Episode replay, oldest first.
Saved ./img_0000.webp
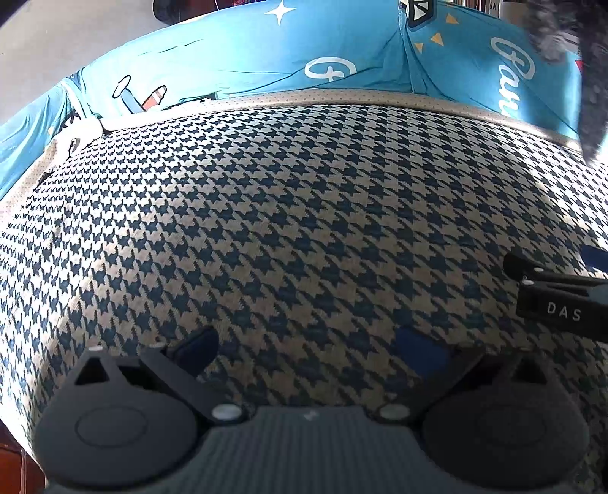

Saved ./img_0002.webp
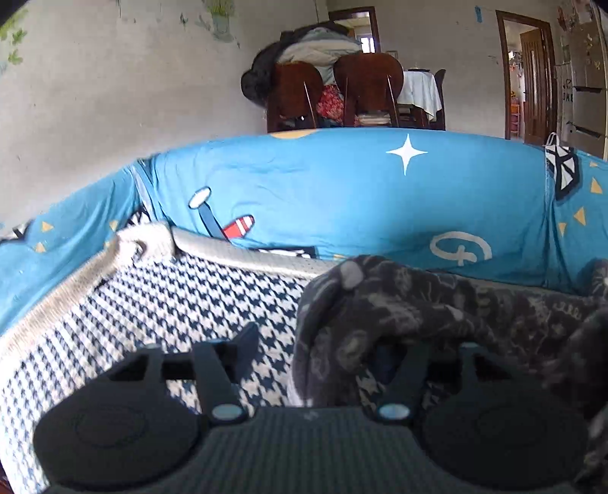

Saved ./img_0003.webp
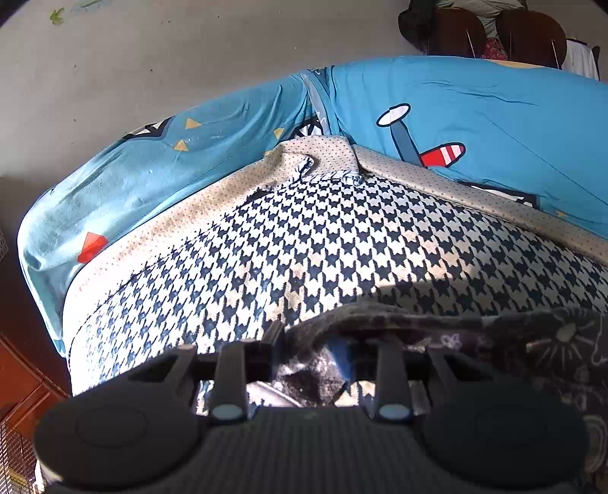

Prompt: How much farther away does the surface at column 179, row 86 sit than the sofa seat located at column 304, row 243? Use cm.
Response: around 36.1 cm

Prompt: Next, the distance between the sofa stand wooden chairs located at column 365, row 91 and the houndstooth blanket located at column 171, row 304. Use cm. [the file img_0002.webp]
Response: around 139.9 cm

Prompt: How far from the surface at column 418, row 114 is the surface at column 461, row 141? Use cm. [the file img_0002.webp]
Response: around 151.3 cm

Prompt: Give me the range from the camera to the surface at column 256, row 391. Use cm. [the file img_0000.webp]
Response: around 10.8 cm

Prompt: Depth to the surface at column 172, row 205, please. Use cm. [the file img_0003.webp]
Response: around 37.9 cm

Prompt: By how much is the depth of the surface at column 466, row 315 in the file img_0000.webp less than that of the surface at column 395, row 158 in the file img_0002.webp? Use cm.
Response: 20.2 cm

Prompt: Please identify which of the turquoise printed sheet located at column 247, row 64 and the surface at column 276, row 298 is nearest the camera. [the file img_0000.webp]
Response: the surface at column 276, row 298

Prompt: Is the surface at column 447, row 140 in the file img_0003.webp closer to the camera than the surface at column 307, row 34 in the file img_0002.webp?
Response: yes

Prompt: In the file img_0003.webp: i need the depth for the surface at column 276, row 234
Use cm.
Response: around 32.7 cm

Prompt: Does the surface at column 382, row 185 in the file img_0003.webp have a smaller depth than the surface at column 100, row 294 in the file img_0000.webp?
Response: no

